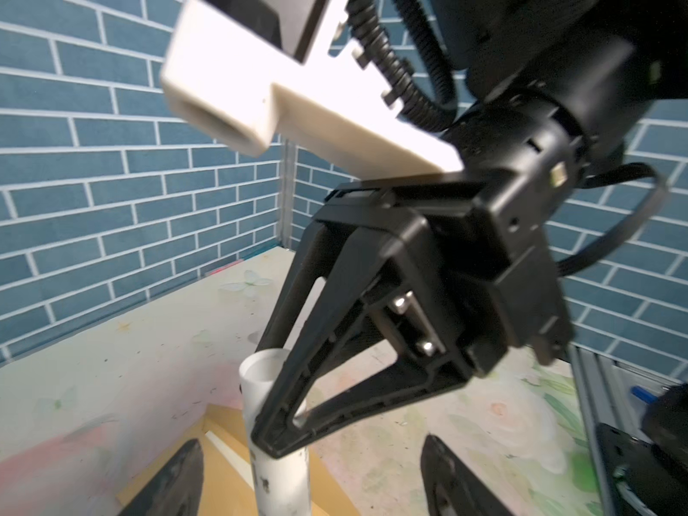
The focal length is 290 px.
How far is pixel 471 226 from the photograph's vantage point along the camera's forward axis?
83 millimetres

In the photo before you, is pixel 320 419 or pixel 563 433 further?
pixel 563 433

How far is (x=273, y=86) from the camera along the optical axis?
7.9cm

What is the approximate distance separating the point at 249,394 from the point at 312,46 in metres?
0.10

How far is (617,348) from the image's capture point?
2.000 ft

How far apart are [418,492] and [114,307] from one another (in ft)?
1.85

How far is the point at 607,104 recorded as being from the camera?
0.403ft

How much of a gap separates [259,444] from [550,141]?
0.470 ft

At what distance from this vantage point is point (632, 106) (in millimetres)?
128

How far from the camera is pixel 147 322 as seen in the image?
0.46 m

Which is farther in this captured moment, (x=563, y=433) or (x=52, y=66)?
(x=563, y=433)

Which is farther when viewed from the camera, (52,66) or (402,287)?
(52,66)

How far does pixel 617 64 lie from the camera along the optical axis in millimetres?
124

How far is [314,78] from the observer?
3.22 inches

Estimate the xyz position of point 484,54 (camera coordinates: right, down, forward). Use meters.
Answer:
(0.052, -0.072, 0.125)

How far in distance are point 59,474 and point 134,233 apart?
35.7 centimetres

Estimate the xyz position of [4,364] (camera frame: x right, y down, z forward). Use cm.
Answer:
(-50.4, 14.5, 35.9)
